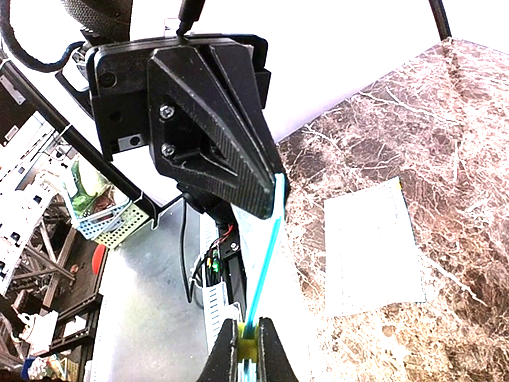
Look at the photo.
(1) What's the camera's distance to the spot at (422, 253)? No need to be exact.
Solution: 11 inches
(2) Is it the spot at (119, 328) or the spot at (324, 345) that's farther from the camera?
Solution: the spot at (119, 328)
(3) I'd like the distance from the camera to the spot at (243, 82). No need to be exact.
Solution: 4 inches
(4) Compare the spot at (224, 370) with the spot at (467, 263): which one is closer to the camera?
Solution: the spot at (224, 370)
